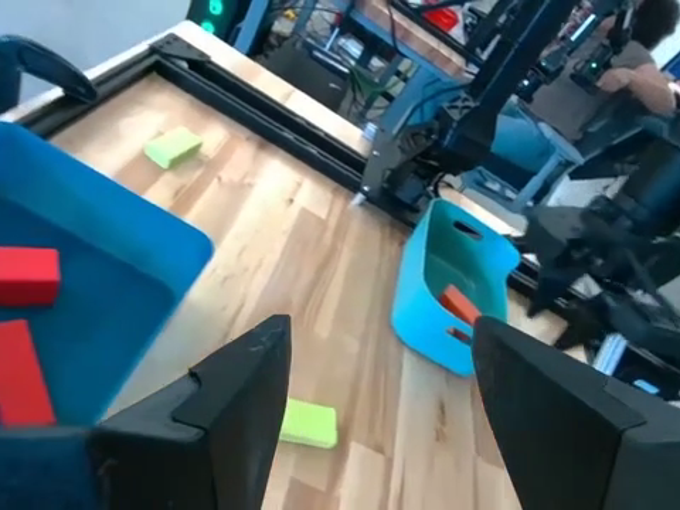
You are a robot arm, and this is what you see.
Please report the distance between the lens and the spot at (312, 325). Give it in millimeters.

449 millimeters

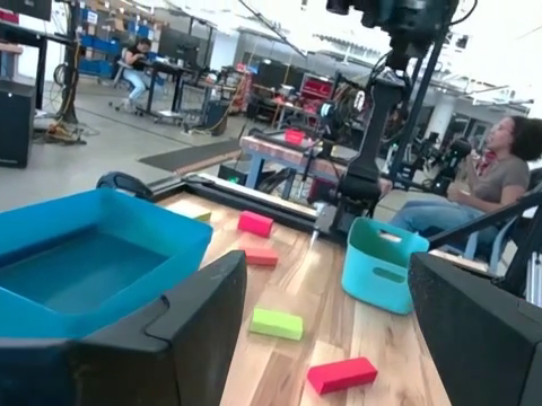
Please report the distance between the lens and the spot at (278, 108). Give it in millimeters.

4670 millimeters

